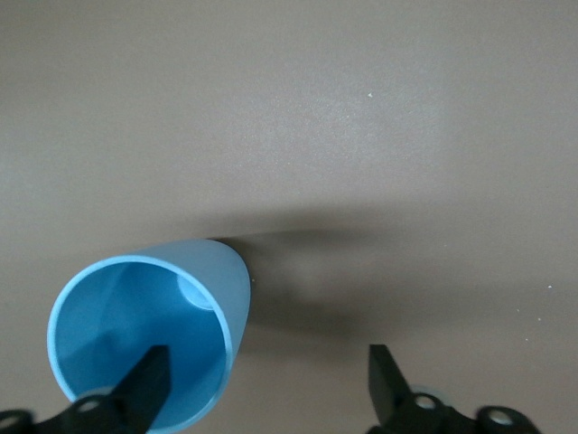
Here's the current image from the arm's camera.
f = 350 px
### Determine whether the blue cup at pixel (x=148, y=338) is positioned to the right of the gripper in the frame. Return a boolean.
false

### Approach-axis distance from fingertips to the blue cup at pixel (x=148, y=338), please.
3.8 cm

